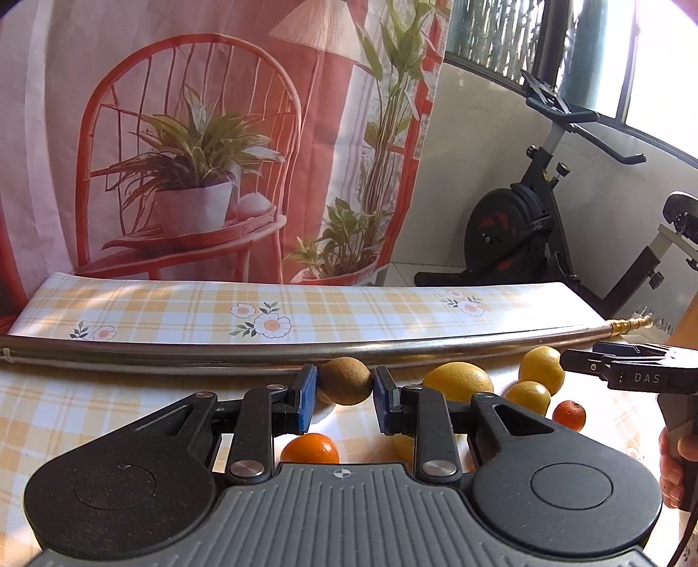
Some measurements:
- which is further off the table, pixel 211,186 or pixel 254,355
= pixel 211,186
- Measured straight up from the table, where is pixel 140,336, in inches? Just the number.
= 0.0
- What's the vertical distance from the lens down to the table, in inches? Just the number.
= 8.5
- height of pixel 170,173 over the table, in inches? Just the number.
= 3.9
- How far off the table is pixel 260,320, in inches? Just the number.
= 0.0
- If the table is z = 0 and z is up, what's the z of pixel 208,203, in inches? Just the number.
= 1.5
